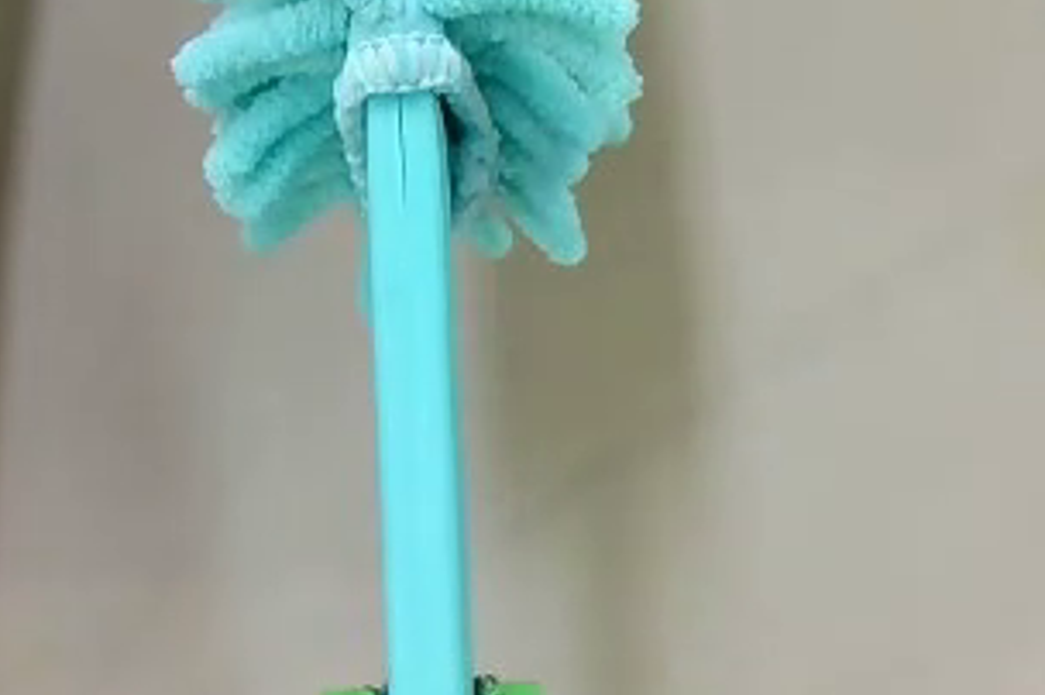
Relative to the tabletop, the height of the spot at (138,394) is 0.000m.
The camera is 0.386m above the tabletop.
